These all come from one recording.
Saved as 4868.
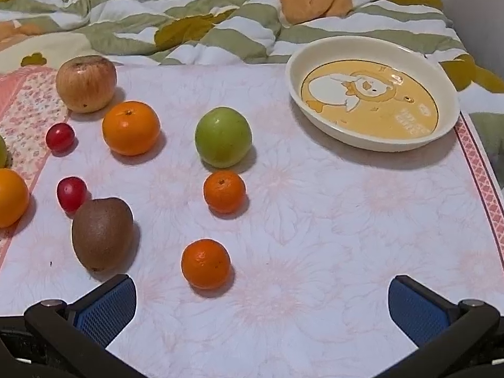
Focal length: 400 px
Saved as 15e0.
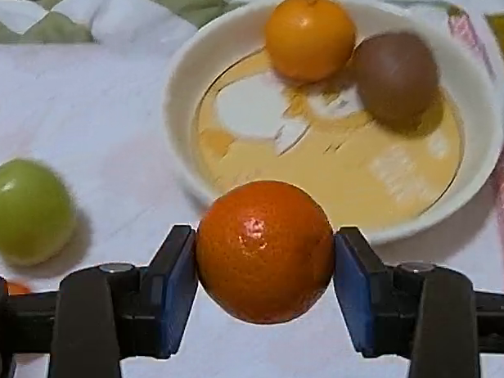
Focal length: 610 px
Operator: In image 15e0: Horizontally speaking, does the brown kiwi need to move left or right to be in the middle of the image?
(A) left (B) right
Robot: (A) left
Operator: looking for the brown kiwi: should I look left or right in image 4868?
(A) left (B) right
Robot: (A) left
